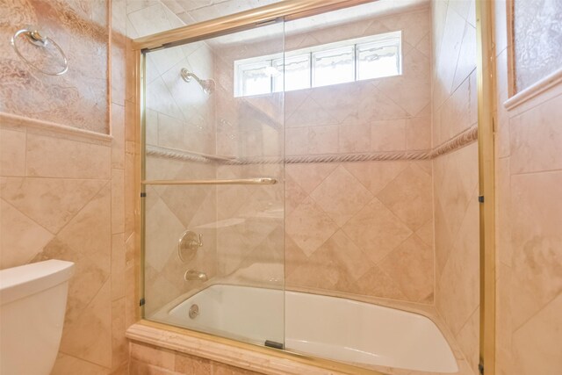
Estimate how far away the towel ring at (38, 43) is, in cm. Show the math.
Edges: (11, 37), (68, 69)
Actual size ≈ 23.4 cm
Apparent size = √((68 - 11)² + (69 - 37)²) = 65 px
Focal length ≈ 230 px
Distance from the camera = focal length · actual size / apparent size = 230 · 23.4 / 65 = 82.8 cm
